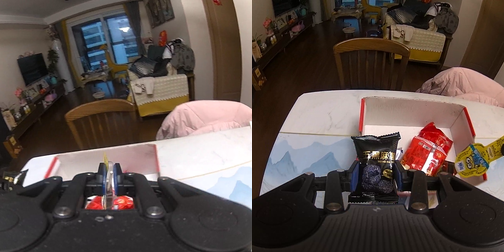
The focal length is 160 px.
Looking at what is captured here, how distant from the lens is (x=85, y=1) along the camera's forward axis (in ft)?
10.42

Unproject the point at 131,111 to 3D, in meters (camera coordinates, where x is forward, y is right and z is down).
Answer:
(0.900, 0.034, -0.080)

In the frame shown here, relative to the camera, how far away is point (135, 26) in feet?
12.71

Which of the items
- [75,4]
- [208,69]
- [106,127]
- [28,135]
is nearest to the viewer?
[106,127]

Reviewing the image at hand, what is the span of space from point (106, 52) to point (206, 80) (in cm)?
332.7

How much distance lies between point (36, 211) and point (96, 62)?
4.91m

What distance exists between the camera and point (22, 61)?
2.76m

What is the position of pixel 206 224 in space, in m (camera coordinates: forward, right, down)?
(0.044, 0.031, 0.036)

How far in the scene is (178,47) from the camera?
5.658 ft

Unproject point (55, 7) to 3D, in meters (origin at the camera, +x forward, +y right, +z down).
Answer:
(2.848, -1.739, -3.155)

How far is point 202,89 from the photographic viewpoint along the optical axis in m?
1.89

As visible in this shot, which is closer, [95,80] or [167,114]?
[167,114]

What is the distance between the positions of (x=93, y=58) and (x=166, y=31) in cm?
272.1

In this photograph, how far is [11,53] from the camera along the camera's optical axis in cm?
239.3

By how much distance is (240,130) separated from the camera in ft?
1.59

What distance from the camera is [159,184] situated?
3.36 inches

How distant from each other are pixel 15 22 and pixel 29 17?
74.6 centimetres

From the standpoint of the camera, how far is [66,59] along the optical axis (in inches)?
165.75

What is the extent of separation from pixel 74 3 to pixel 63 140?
373.9cm

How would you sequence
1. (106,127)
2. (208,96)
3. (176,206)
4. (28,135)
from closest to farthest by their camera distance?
(176,206) → (106,127) → (208,96) → (28,135)

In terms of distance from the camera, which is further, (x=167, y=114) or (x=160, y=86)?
(x=167, y=114)

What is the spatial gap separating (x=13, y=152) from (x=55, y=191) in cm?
247.7

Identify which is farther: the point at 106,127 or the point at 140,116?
the point at 140,116
